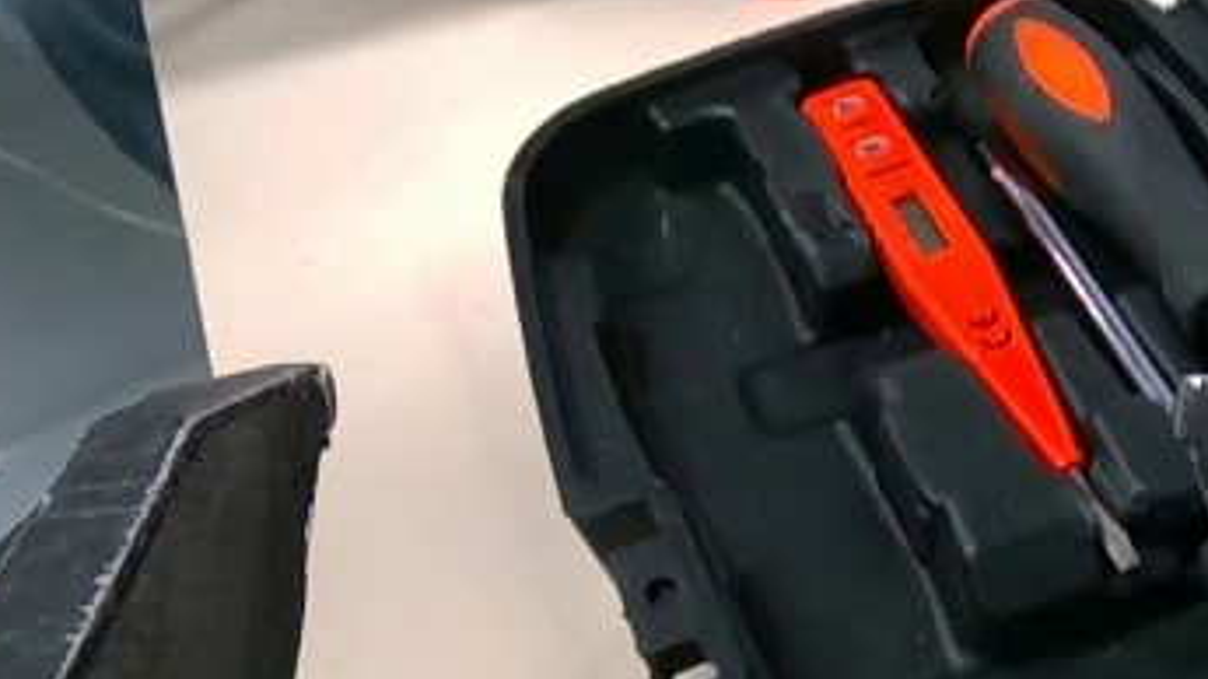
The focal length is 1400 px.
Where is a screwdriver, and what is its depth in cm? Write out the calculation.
Pixel: (1076, 113)
Opposite edges: (1108, 237), (1195, 161)
Span in the image = √((1195 − 1108)² + (237 − 161)²) = 116 px
Real span ≈ 2.2 cm
Distance = focal length × real span ÷ span in the image = 1400 × 2.2 ÷ 116 = 26.6 cm
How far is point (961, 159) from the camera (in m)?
0.280
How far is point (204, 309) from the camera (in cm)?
30.6
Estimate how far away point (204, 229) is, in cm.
32.4
